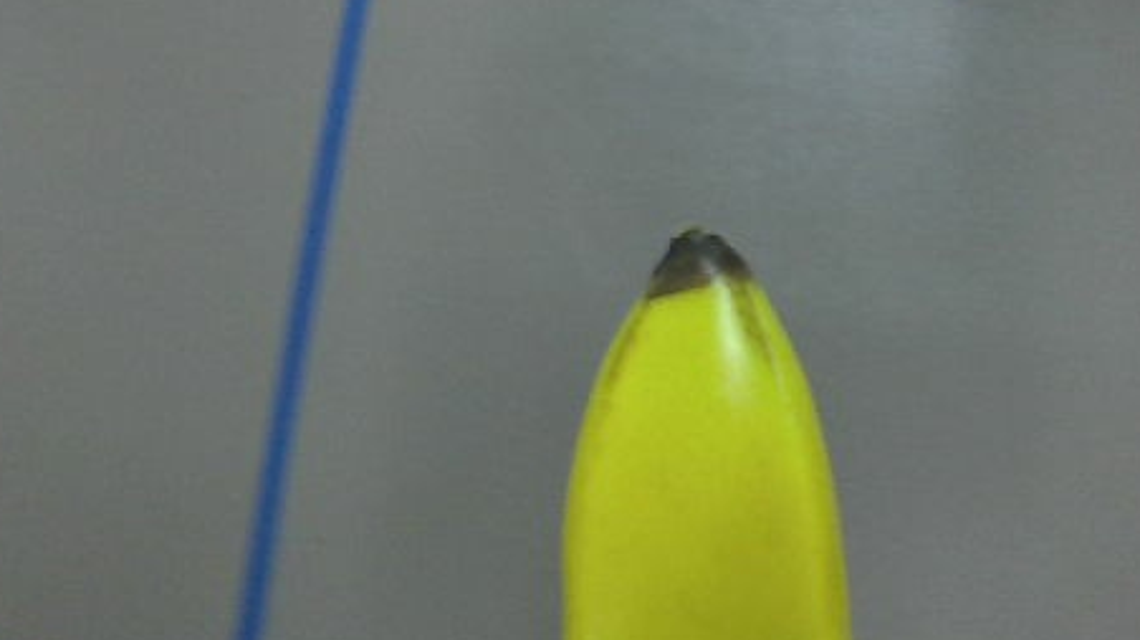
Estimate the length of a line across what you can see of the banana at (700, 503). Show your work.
Real size ≈ 3.3 cm
Opposite edges: (567, 503), (835, 503)
Apparent size = 835 - 567 = 268 px
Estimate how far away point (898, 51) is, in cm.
44.6
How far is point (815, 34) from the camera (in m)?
0.45
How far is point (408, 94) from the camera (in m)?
0.48
